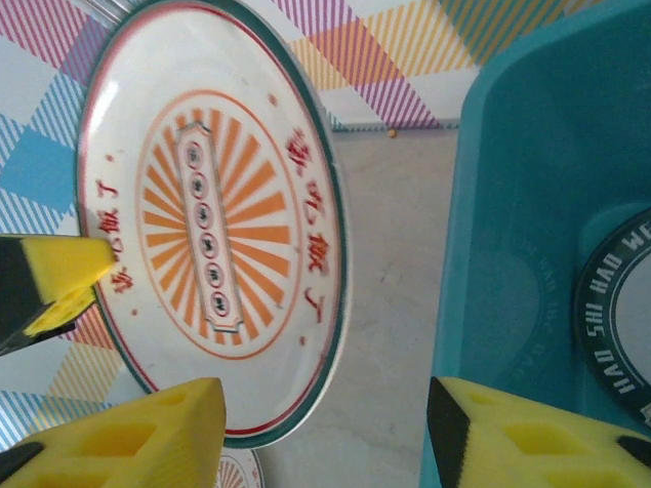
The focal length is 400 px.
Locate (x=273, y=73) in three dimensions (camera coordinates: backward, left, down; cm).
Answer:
(-12.3, 1.6, -5.2)

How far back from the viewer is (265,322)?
15.4cm

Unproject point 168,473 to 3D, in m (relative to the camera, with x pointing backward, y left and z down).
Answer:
(-0.062, 0.025, 0.036)

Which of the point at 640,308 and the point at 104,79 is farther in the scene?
the point at 640,308

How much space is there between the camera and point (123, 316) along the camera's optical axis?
0.212 metres

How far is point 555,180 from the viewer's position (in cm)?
28.5

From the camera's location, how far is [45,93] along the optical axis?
1.734 ft

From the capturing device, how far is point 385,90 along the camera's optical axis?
495 mm

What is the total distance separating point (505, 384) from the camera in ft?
0.713

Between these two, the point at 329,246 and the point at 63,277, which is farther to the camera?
the point at 63,277

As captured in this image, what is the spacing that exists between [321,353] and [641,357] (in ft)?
0.869

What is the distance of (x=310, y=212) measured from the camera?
0.126 meters

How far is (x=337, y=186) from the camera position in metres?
0.114

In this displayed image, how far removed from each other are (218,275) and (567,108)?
0.753ft

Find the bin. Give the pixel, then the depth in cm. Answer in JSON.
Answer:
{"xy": [530, 184], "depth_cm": 26.5}

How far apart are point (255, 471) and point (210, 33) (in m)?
0.479

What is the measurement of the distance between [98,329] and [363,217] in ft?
1.489

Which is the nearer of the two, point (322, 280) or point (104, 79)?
point (322, 280)
